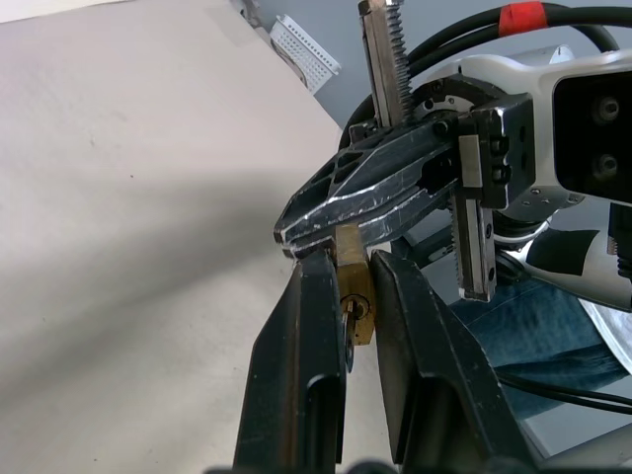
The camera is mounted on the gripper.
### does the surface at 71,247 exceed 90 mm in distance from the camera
Yes

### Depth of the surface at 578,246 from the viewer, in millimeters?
Around 312 mm

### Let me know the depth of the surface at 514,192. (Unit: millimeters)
Around 136 mm

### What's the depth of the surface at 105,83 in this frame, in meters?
Around 0.263 m

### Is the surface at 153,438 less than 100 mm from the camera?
No

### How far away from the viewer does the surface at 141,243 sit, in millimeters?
Around 218 mm

